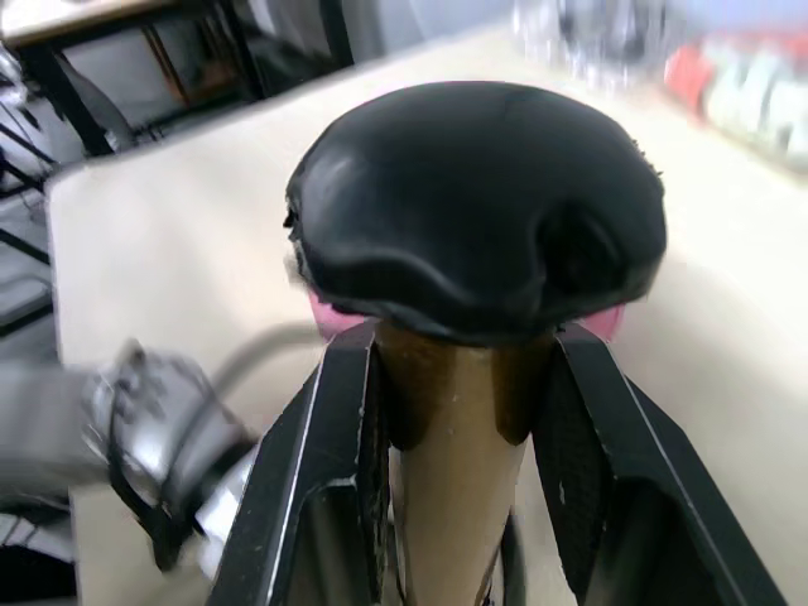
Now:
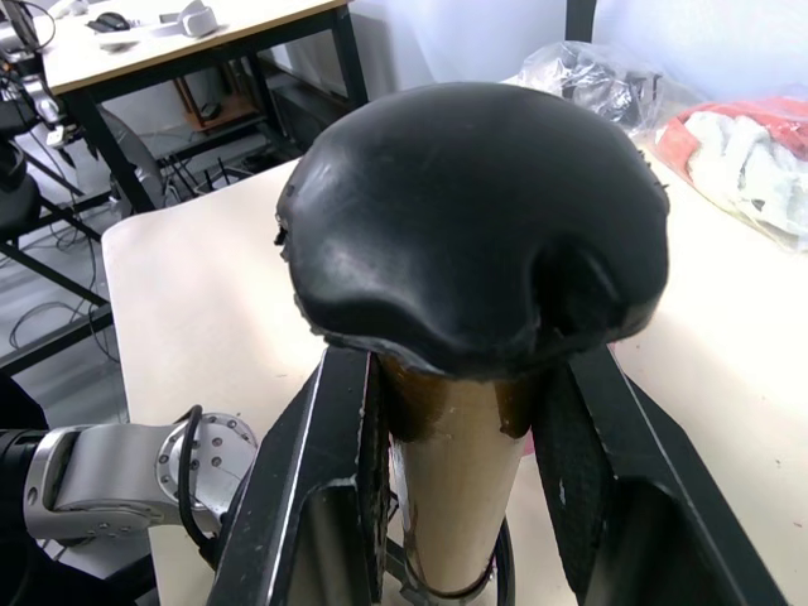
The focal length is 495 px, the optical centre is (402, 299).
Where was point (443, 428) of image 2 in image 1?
on the gripper
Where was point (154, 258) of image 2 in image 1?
[112, 209]
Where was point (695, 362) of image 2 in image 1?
[715, 305]
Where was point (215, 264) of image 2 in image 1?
[179, 214]
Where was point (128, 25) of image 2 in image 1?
out of view
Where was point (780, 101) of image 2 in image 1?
[806, 24]
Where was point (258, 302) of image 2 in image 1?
[225, 252]
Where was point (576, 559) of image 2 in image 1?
on the gripper
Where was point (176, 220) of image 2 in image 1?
[138, 170]
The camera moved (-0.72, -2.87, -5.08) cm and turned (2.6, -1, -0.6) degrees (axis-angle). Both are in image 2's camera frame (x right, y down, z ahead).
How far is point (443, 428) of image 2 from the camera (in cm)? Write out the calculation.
Match in image 1: it moves with the camera, so can't triangulate
Depth by eye ≈ 7.5 cm
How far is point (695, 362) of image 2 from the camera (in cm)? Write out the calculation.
Match in image 1: (715, 305)
Lens distortion: small
With the camera's turn undone = (715, 305) rotated by (-2.6, 1, 0.6) degrees = (728, 331)
Disparity in x = 728 − 695 = 33 px
Pixels from centre = 728 − 402 = 326 px
Depth = (focal length × move right − pixels from centre × move ahead) ÷ disparity = (495 × (-0.72) − 326 × (-5.08)) ÷ 33 = (-356.4 − (-1656.08)) ÷ 33 = 1299.68 ÷ 33 = 39.4 cm
